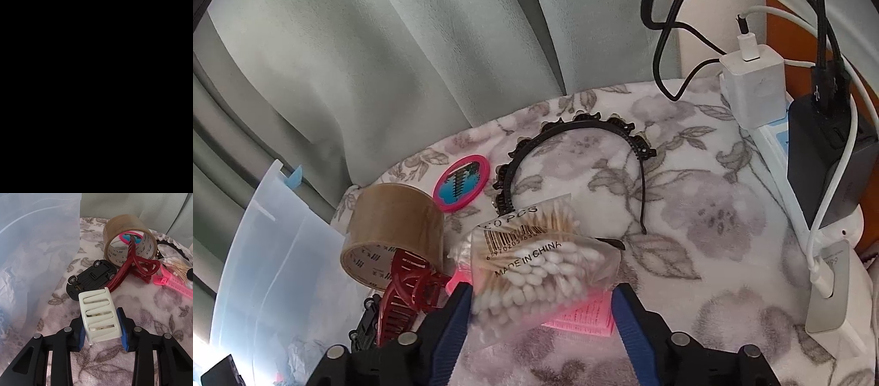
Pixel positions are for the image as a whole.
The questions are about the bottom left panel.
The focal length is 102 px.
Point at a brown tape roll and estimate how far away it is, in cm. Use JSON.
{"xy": [123, 222], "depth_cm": 12.4}
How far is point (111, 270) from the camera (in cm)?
14.2
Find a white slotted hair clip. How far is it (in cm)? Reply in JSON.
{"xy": [100, 316], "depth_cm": 8.8}
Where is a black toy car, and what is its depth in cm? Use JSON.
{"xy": [92, 277], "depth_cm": 13.6}
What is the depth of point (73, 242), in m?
0.160
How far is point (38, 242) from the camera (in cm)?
7.8
